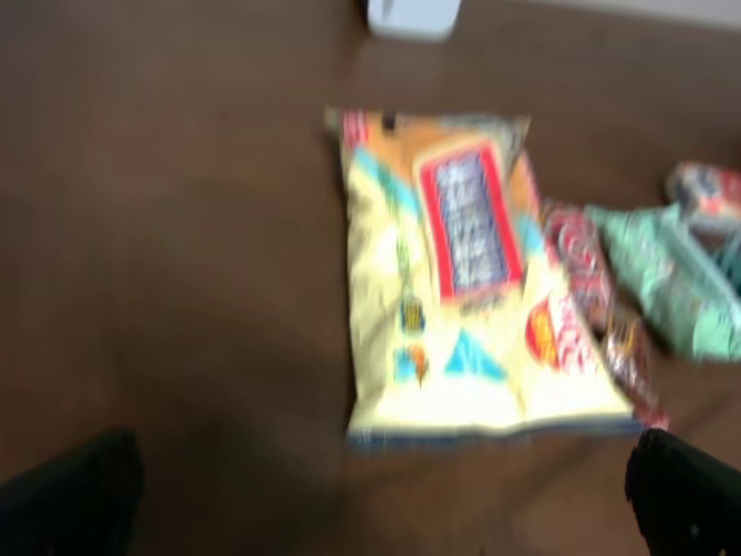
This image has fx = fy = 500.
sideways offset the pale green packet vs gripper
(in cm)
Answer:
right by 18.1
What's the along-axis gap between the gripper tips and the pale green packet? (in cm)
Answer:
17.5
